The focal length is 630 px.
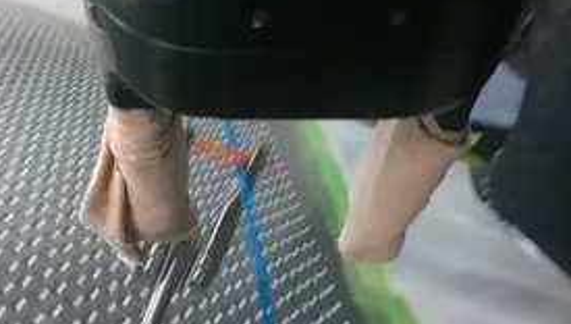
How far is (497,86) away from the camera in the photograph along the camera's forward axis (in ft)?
3.75

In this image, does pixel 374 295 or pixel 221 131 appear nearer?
pixel 374 295

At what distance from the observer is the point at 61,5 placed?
0.87 meters

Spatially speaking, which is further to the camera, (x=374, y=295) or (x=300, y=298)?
(x=374, y=295)

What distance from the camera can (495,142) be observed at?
1.01 metres

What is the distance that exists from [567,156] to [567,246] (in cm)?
10.8

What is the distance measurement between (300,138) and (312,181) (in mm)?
111

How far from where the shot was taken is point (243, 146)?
2.178ft

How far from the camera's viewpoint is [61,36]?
0.76m

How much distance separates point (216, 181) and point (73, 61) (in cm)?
25.3

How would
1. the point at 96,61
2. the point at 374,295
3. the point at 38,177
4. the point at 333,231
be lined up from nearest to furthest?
the point at 38,177 → the point at 374,295 → the point at 333,231 → the point at 96,61

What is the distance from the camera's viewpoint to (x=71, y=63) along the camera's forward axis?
0.69 m

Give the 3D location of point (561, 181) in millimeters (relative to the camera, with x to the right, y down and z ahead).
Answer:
(338, 25, 808)

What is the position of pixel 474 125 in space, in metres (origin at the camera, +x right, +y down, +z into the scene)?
(0.288, -0.055, 0.993)

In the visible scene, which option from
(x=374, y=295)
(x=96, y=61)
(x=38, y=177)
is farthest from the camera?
(x=96, y=61)

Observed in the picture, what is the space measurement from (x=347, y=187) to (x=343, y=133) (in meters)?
0.17

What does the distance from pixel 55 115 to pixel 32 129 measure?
0.149ft

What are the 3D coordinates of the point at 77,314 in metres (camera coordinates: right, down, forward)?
(-0.120, 0.088, 0.355)

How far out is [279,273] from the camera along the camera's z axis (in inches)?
19.00

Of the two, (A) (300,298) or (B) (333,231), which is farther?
(B) (333,231)

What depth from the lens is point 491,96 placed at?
107.8cm

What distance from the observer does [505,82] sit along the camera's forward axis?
3.870 ft

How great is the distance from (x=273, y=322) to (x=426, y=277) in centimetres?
21.0
